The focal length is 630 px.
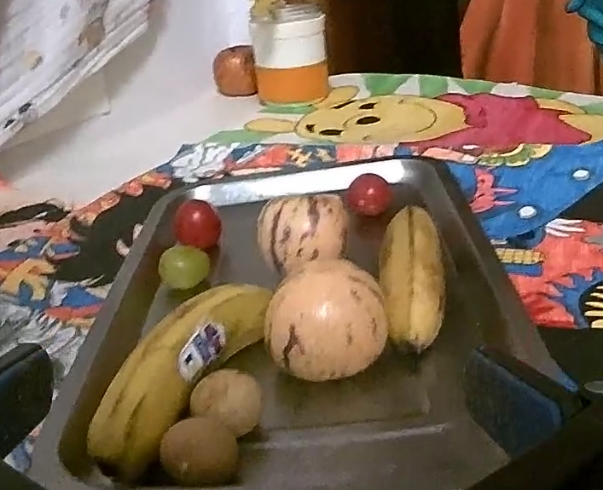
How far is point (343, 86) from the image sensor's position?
71.2cm

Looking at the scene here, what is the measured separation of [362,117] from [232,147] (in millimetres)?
152

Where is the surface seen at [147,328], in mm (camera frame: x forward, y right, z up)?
(325, -80, -44)

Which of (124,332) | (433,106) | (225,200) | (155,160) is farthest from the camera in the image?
(433,106)

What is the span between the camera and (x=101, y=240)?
1.380 ft

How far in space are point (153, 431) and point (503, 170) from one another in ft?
1.00

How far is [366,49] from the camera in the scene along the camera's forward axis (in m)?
0.82

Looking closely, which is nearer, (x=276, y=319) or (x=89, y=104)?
(x=276, y=319)

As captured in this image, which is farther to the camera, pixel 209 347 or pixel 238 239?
pixel 238 239

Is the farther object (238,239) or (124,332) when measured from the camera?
(238,239)

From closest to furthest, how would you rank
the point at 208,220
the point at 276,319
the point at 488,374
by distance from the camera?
1. the point at 488,374
2. the point at 276,319
3. the point at 208,220

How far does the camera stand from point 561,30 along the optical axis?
0.78 meters

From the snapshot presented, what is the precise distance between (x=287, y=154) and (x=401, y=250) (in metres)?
0.23

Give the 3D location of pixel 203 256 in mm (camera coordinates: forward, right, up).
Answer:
(359, -55, -7)

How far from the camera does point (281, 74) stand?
0.66 m

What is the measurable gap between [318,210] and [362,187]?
8.7cm

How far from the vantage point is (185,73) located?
735 millimetres

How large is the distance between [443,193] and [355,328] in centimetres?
16.6

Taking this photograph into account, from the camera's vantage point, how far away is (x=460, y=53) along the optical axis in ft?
2.89

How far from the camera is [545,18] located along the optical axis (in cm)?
78.7

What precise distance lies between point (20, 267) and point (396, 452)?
27.5 cm

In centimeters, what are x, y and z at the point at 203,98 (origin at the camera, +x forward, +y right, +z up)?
(74.4, -11.7, 17.6)

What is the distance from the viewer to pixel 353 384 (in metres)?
0.27
